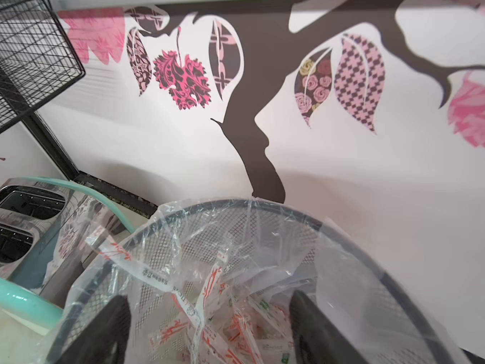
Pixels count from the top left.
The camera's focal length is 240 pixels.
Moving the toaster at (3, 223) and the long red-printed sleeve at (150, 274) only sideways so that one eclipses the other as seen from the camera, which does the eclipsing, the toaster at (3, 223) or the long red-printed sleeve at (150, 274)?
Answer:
the long red-printed sleeve
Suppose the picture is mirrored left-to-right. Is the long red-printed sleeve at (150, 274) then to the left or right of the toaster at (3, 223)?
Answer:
left
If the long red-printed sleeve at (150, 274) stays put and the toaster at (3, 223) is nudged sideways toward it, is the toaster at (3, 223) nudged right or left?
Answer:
right
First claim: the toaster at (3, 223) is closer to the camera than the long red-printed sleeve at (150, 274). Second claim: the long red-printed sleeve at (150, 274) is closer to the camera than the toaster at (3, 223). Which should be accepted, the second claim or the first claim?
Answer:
the second claim
